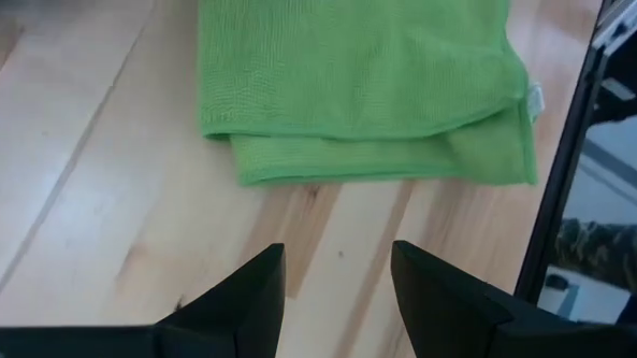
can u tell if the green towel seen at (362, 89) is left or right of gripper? Right.
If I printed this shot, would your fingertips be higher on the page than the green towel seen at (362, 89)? No.
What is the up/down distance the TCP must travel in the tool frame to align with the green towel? 5 centimetres up.
